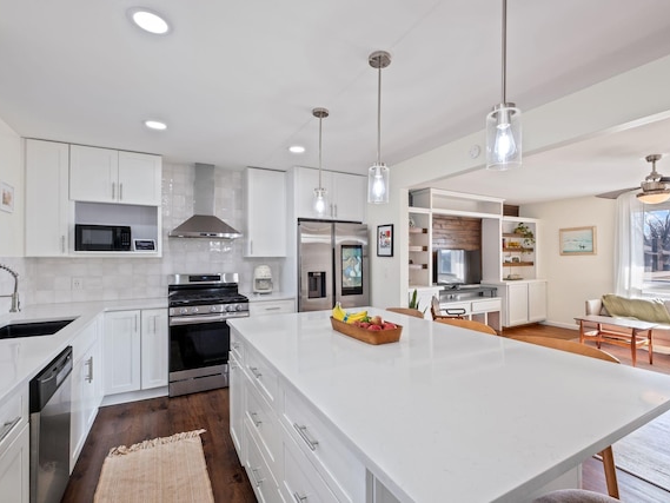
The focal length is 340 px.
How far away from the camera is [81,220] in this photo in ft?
11.3

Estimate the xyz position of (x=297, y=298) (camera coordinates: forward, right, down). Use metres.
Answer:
(3.89, -0.42, 0.53)

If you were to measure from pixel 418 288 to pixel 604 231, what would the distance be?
370 centimetres

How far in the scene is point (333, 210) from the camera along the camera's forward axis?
163 inches

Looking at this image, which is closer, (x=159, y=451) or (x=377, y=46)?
(x=377, y=46)

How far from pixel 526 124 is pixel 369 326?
6.12 feet

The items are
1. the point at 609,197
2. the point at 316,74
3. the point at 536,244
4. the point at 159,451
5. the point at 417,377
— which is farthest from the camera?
the point at 536,244

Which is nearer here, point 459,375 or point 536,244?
point 459,375

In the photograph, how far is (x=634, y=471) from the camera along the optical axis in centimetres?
207

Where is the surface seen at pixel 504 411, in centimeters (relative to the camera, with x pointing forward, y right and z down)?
(93, 47, 44)

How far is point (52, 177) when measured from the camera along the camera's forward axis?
3135 mm

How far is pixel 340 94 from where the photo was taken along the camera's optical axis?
2.22 metres

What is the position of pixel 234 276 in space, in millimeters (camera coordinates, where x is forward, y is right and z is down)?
(4114, -1173, 290)

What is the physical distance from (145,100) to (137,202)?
1.40 m

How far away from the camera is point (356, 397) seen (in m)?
1.04

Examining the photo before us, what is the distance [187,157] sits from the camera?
3652 mm

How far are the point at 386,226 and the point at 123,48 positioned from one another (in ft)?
9.40

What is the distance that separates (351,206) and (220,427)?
8.88 feet

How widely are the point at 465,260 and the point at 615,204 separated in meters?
2.57

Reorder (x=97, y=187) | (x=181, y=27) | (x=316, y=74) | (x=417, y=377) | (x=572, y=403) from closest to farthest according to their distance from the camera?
(x=572, y=403), (x=417, y=377), (x=181, y=27), (x=316, y=74), (x=97, y=187)

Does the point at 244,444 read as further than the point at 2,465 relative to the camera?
Yes

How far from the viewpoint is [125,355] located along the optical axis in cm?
317

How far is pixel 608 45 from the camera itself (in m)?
1.64
